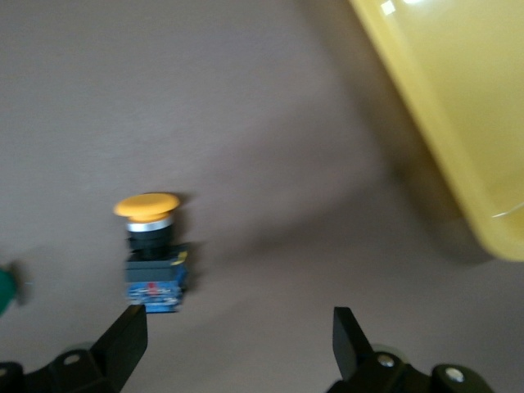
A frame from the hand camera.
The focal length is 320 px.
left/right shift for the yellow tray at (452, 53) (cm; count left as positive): -13.9
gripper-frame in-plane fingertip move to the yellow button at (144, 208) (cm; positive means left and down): 6.4, -4.9
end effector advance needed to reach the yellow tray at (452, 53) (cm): 6.5
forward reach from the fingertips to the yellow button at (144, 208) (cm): 4.2
